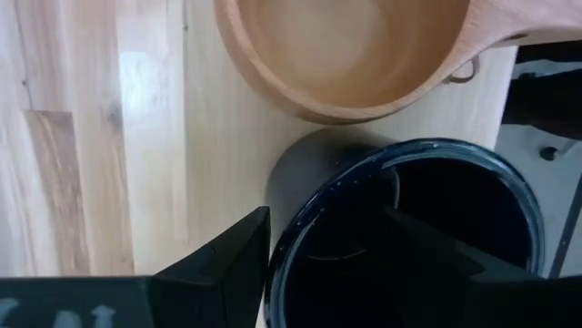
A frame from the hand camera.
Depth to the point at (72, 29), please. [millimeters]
About 259 mm.

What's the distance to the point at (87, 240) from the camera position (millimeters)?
About 307 mm.

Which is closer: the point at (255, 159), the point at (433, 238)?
The point at (433, 238).

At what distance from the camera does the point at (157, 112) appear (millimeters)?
About 288 mm.

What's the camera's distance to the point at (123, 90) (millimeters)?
About 278 mm.

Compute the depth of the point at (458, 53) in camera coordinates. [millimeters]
About 104 mm.

